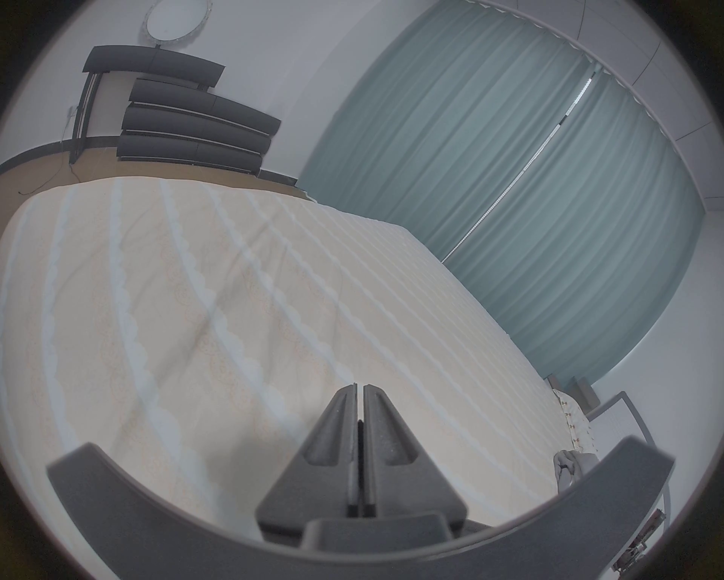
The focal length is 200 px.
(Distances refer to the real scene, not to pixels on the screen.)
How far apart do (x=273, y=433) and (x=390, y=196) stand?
62.05 inches

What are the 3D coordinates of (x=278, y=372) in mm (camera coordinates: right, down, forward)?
(-72, 71, 153)

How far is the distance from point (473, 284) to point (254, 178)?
6.410ft

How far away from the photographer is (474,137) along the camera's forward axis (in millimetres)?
1022

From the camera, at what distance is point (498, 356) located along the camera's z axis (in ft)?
1.84

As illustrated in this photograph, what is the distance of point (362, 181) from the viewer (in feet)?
4.95

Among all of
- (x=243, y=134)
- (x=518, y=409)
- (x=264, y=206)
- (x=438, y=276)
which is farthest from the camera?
(x=243, y=134)

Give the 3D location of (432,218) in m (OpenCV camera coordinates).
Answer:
(0.511, -0.514, 1.307)

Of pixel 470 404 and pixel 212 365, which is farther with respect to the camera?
pixel 470 404

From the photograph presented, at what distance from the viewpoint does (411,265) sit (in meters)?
0.64

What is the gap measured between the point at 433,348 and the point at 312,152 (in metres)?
2.12

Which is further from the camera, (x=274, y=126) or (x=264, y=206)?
(x=274, y=126)

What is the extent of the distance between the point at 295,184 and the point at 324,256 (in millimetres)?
1963

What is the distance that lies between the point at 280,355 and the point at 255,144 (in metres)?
1.83

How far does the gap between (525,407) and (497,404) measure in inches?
9.19

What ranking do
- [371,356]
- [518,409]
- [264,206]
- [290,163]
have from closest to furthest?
[371,356] < [264,206] < [518,409] < [290,163]

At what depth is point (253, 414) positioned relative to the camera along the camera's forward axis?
11.7 cm

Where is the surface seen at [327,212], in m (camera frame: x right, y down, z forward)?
(-0.095, -0.217, 0.524)

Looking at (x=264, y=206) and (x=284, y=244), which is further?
(x=264, y=206)

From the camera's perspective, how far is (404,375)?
0.794ft

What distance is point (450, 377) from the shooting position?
0.30 meters

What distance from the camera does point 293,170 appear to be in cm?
173.9

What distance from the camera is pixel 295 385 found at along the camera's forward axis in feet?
0.50
